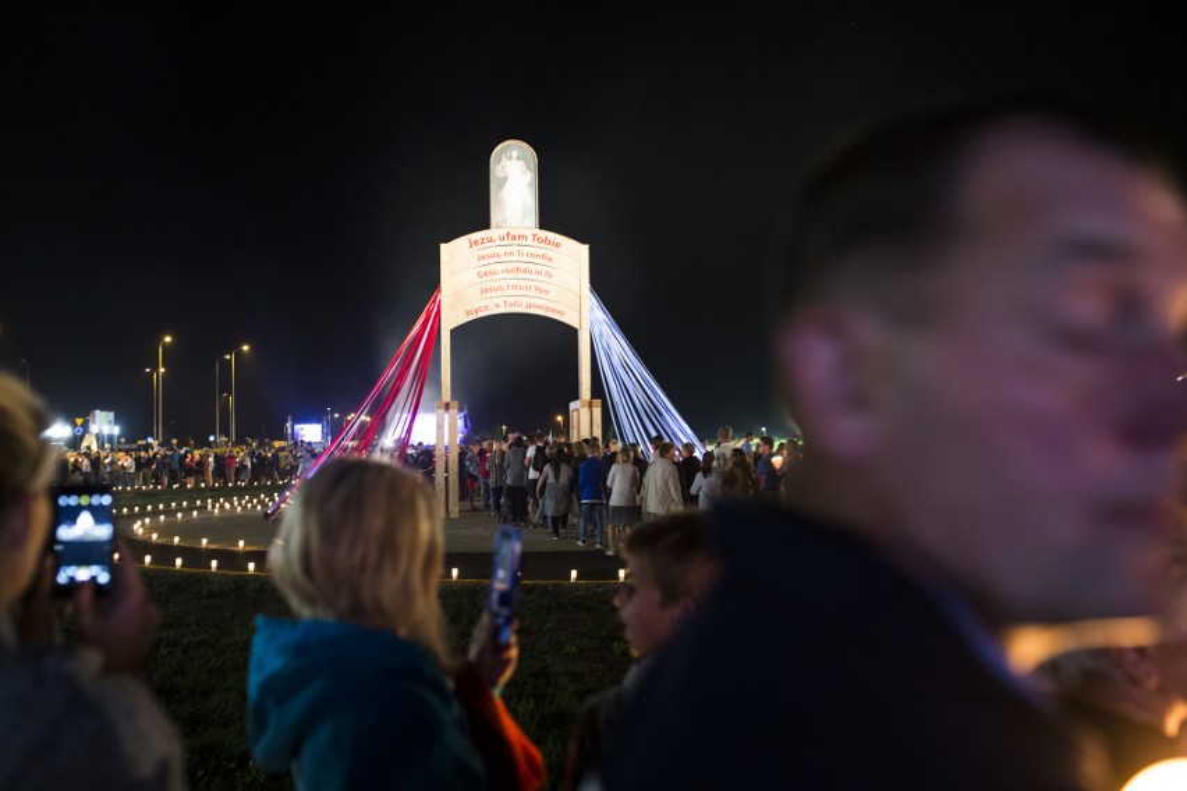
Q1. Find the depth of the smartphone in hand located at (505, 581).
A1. I'd say 56.8 in.

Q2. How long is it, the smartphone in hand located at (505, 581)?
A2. around 5.5 in

